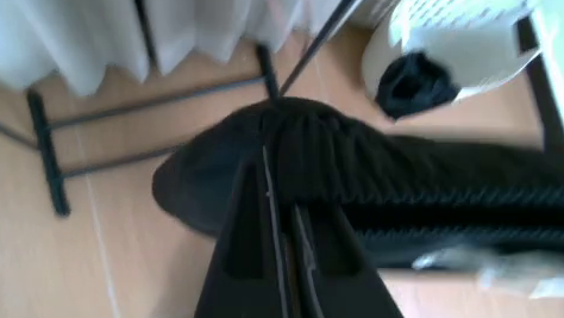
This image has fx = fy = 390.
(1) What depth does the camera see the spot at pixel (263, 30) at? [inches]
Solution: 49.9 in
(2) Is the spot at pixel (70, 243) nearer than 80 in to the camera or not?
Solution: yes
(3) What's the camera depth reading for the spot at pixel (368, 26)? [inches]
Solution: 58.9 in
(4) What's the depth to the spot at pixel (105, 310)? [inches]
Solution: 44.7 in
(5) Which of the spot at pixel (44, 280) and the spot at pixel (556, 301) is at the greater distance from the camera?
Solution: the spot at pixel (556, 301)
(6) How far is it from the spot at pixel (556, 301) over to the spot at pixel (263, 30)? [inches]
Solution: 56.6 in
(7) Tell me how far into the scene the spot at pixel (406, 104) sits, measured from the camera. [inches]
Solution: 47.2 in
